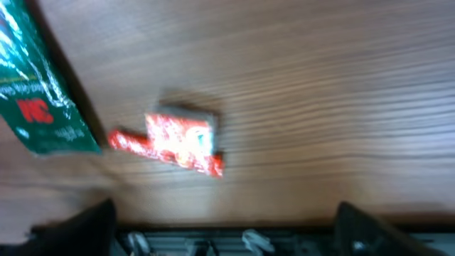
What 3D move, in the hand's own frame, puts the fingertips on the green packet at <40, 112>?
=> 23.6 cm to the left, 3.2 cm down, 19.7 cm forward
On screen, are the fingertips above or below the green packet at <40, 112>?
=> below
